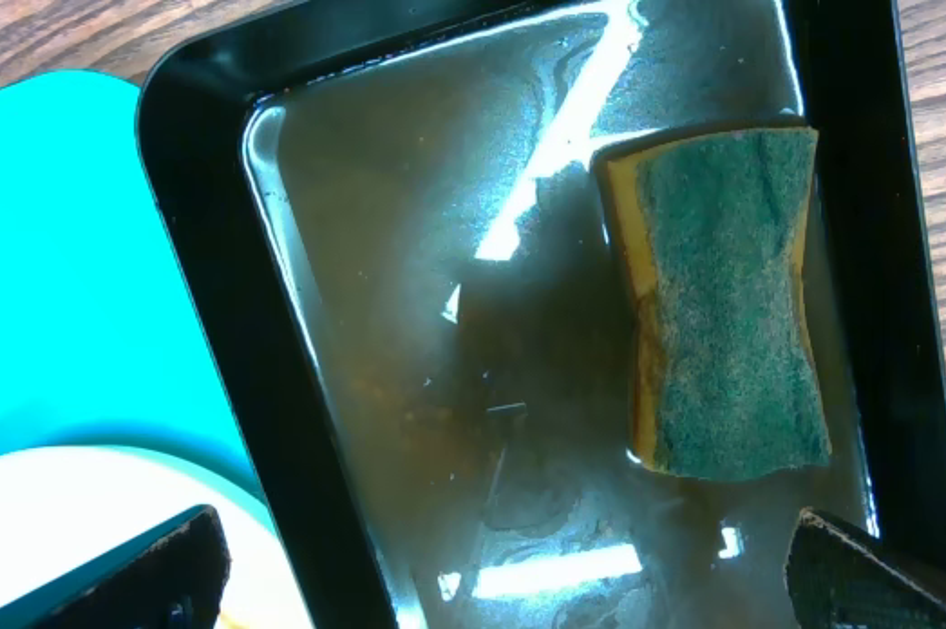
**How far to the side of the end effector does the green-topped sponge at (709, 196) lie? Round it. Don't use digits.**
Five centimetres to the right.

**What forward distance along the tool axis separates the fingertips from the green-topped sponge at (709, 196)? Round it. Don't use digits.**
Eight centimetres.

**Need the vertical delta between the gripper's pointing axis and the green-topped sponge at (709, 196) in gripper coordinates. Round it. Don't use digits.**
Four centimetres up.

